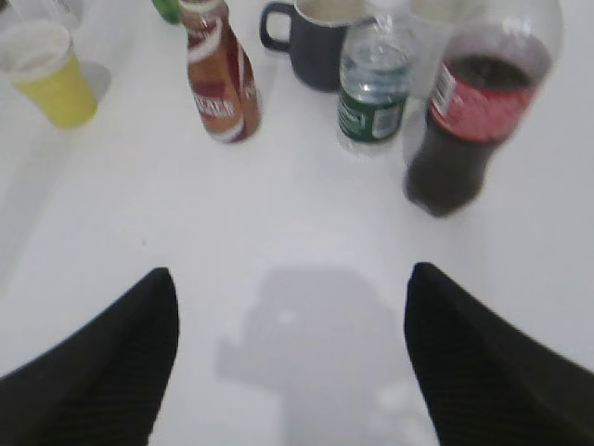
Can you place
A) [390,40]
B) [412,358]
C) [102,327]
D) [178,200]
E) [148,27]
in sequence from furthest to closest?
[148,27] > [178,200] > [390,40] > [412,358] > [102,327]

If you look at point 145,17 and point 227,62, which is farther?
point 145,17

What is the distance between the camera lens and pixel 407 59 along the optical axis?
1.194 feet

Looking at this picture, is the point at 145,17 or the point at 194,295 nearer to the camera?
the point at 194,295

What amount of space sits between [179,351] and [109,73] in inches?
13.74

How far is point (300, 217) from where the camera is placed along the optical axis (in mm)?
427

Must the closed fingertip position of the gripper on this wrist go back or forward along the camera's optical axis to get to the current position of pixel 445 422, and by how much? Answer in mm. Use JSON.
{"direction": "back", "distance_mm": 23}

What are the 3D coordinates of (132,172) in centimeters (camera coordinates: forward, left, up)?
(46.7, 17.0, 3.4)

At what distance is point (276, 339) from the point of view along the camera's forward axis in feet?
1.213

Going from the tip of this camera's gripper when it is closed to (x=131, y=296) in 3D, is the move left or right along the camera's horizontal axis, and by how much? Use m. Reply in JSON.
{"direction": "left", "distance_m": 0.035}

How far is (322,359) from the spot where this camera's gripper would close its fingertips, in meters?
0.258

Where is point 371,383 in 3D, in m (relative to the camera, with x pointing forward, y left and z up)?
(0.349, -0.055, -0.135)

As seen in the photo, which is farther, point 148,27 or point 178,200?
point 148,27

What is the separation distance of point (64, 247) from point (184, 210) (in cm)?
11.4

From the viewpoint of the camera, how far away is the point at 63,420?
6.4 cm

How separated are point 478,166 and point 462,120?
5.9cm

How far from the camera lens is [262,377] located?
0.356 metres

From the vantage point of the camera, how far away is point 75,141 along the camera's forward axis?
0.494 m

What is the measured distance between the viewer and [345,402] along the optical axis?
1.125 feet

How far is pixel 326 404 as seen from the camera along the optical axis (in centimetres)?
34.3

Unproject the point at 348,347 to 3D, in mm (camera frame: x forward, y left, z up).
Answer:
(364, -39, -112)

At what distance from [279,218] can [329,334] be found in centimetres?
11.6

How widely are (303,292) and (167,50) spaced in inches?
13.91

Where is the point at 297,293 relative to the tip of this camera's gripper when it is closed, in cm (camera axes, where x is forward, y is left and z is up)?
(26.8, 0.0, -4.9)

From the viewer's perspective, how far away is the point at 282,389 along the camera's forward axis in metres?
0.350

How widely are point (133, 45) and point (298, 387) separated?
452 mm

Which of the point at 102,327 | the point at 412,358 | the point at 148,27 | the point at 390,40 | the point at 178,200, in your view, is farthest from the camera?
the point at 148,27
